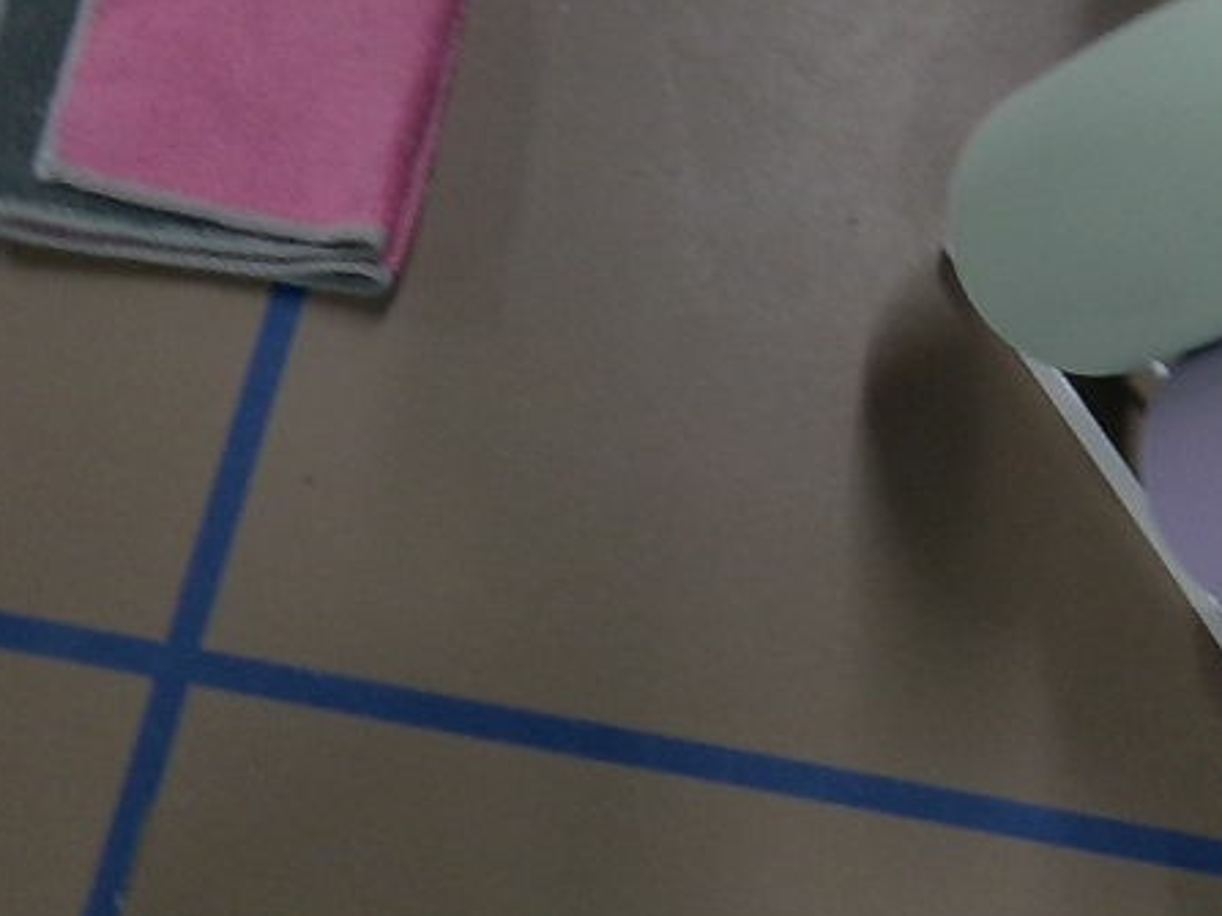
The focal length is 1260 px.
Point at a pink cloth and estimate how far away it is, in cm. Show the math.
Pixel: (269, 34)
Edges: (79, 16), (444, 100)
Size in pixels = sqrt((444 - 79)^2 + (100 - 16)^2) = 375 px
Real size ≈ 10.6 cm
Distance = focal length * real size / size in pixels = 1260 * 10.6 / 375 = 35.6 cm
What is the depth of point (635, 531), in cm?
35.8
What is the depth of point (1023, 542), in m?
0.364
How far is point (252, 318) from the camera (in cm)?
36.3
